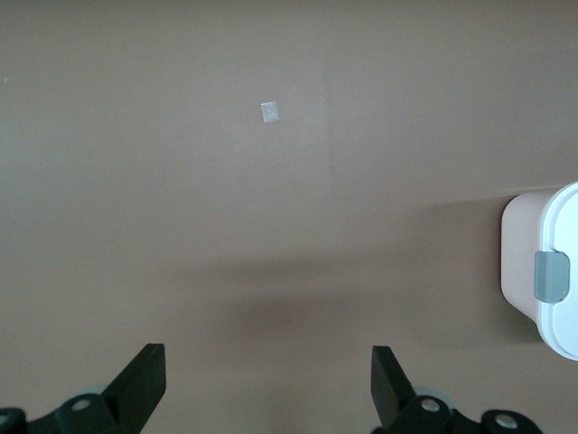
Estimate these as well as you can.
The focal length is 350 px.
- fingertip-to-lid lateral offset: right by 33.6 cm
- forward gap from the gripper tips along the gripper's axis to the lid: 26.3 cm
